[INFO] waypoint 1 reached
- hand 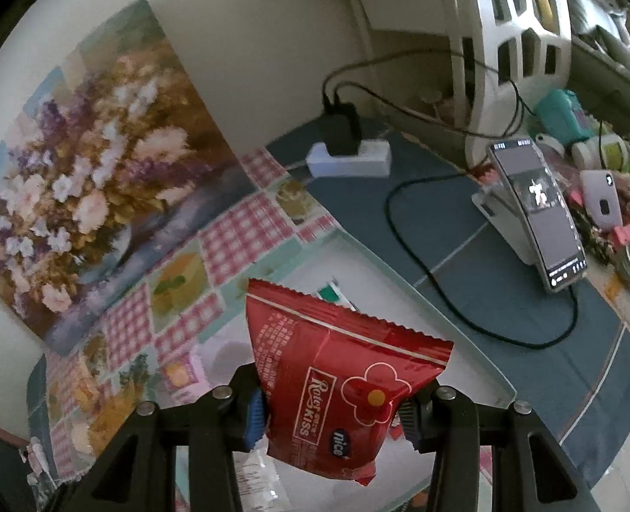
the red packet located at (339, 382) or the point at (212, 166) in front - The red packet located at (339, 382).
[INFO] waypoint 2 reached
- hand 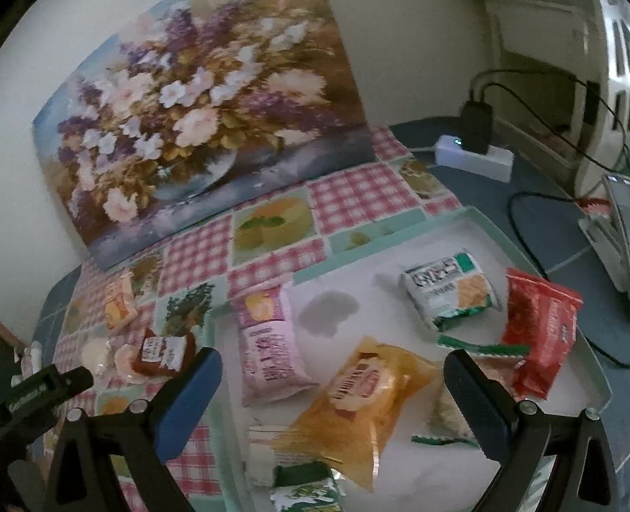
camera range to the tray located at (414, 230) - 24 centimetres.
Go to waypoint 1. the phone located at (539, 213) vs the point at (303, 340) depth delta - 11 centimetres.
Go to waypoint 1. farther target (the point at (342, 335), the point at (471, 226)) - The point at (471, 226).
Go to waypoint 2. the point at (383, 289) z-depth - 24 centimetres.
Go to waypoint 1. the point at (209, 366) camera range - 26 centimetres.
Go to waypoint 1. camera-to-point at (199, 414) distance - 6 centimetres.
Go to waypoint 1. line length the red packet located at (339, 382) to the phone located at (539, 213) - 26 centimetres.
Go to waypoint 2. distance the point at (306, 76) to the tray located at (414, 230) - 27 centimetres.
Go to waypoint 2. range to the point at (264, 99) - 33 centimetres.
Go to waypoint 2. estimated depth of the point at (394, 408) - 14 centimetres.
